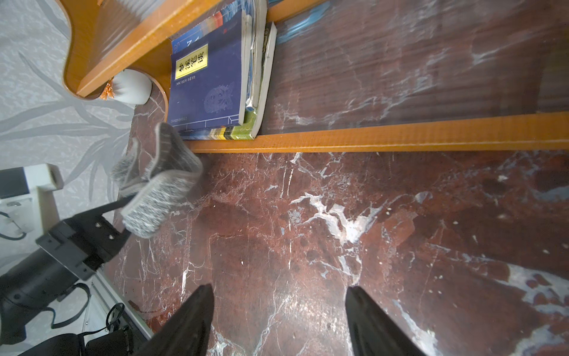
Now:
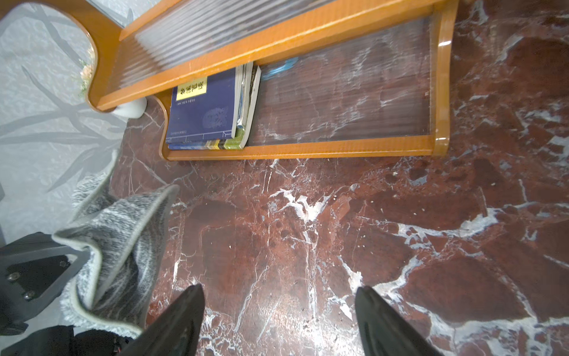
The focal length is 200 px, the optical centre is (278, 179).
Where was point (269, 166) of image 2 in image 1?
[290, 162]
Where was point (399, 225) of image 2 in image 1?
[511, 268]
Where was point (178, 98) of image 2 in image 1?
[177, 76]
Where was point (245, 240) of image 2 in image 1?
[260, 256]
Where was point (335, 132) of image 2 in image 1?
[389, 111]
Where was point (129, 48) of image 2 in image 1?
[107, 12]
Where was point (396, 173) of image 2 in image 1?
[506, 178]
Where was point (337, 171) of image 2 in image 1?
[392, 171]
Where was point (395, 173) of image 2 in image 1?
[502, 178]
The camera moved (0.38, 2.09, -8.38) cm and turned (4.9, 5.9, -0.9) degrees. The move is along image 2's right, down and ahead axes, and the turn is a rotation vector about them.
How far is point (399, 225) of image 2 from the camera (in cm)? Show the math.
Same point in image 1: (511, 268)
Lens distortion: small, but non-square pixels can throw off triangulation
Estimated depth ≈ 22.9 cm
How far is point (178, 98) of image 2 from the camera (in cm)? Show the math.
Same point in image 1: (177, 76)
Lens distortion: small, but non-square pixels can throw off triangulation
Estimated depth ≈ 42.8 cm
